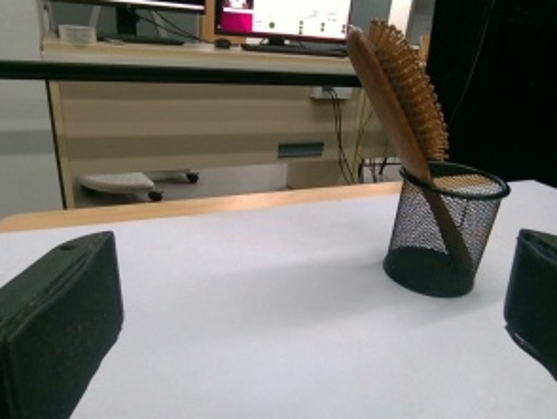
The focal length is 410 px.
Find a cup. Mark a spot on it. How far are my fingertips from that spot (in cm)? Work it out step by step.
Where the fingertips would meet: at (305, 245), depth ≈ 11.2 cm
Cup: at (446, 211), depth ≈ 32.4 cm
Forward = object depth - fingertip depth = 32.4 - 11.2 = 21.2 cm
Right of the fingertips ≈ 13.2 cm
Down from the fingertips ≈ -1.4 cm
Total distance = √(forward² + right² + down²) = √(21.2² + 13.2² + (-1.4)²) = 25.0 cm
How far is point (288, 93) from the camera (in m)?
1.56
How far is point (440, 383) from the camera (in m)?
0.26
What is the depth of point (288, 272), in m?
0.38
